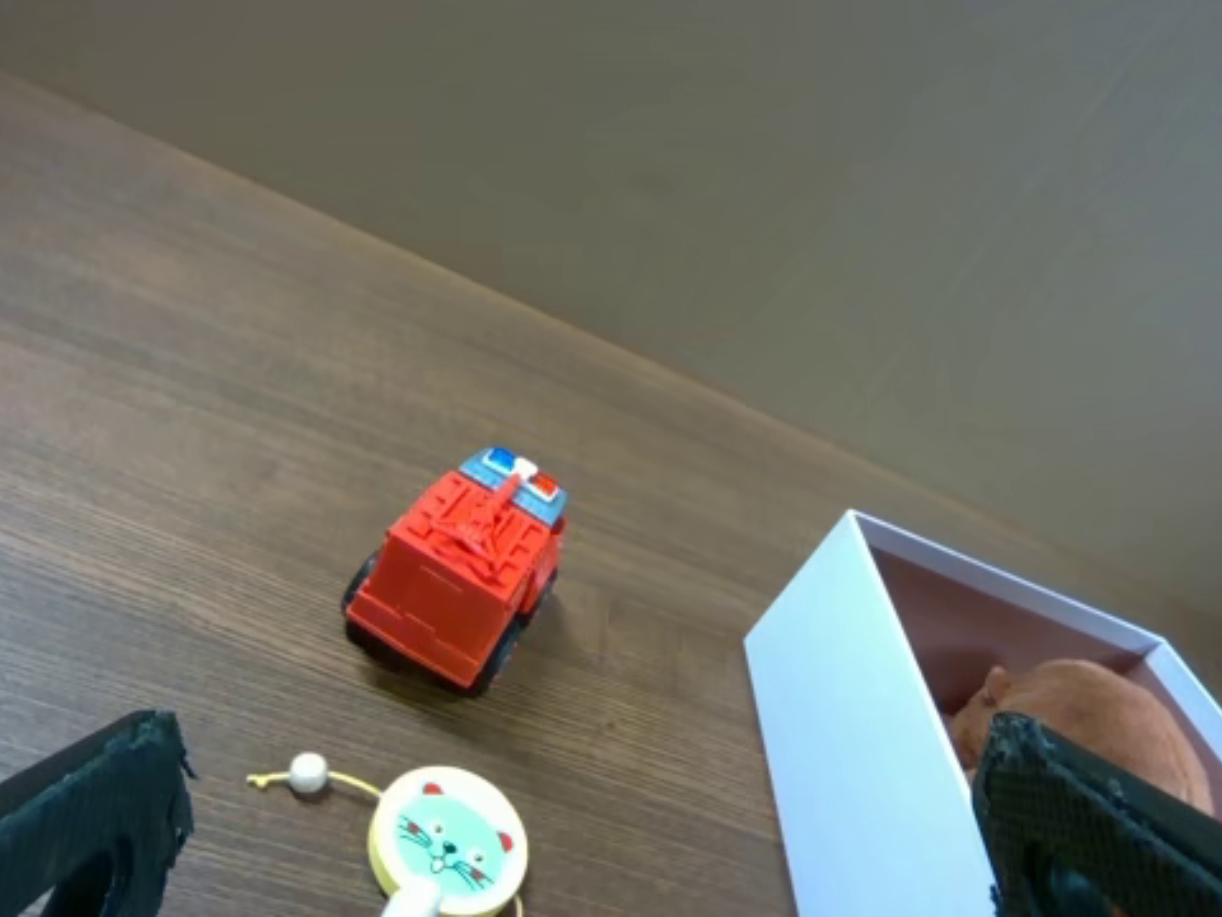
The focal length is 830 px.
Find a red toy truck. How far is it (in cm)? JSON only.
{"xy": [449, 587], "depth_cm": 27.0}
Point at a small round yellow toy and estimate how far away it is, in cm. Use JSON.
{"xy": [444, 829], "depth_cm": 25.7}
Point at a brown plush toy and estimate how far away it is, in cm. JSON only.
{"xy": [1088, 704], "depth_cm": 34.5}
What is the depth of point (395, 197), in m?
0.579
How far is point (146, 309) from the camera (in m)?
0.411
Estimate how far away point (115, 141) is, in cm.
53.8
